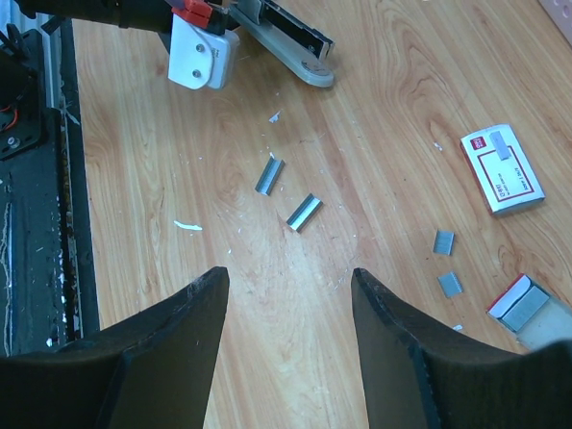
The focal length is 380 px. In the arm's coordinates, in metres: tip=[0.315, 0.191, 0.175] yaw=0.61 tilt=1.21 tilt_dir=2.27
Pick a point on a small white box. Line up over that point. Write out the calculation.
Small white box: pixel (496, 158)
Where the gripper would land: (343, 317)
Offset right in the picture ≈ 0.127 m
Offset up in the picture ≈ 0.117 m
Picture right, in the arm's axes = (cos(yaw), sin(yaw)) = (cos(0.61), sin(0.61)) = (0.820, 0.573)
Picture up, in the arm's axes = (-sin(yaw), cos(yaw)) = (-0.573, 0.820)
Move = offset right × picture right + offset up × picture up = 0.127 × (0.820, 0.573) + 0.117 × (-0.573, 0.820) = (0.037, 0.169) m
Goal = tip + move = (0.315, 0.191) + (0.037, 0.169) = (0.352, 0.360) m
Distance to move = √(0.037² + 0.169²) = 0.173 m
Lined up to begin with (within 0.02 m)? 0.173 ≥ 0.02, so no
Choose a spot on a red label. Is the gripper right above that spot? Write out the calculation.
Red label: pixel (479, 141)
Where the gripper would land: (343, 317)
Offset right in the picture ≈ 0.117 m
Offset up in the picture ≈ 0.134 m
Picture right, in the arm's axes = (cos(yaw), sin(yaw)) = (cos(0.61), sin(0.61)) = (0.820, 0.573)
Picture up, in the arm's axes = (-sin(yaw), cos(yaw)) = (-0.573, 0.820)
Move = offset right × picture right + offset up × picture up = 0.117 × (0.820, 0.573) + 0.134 × (-0.573, 0.820) = (0.019, 0.177) m
Goal = tip + move = (0.315, 0.191) + (0.019, 0.177) = (0.334, 0.368) m
Distance to move = √(0.019² + 0.177²) = 0.178 m
Lined up (within 0.02 m)? 0.178 ≥ 0.02, so no
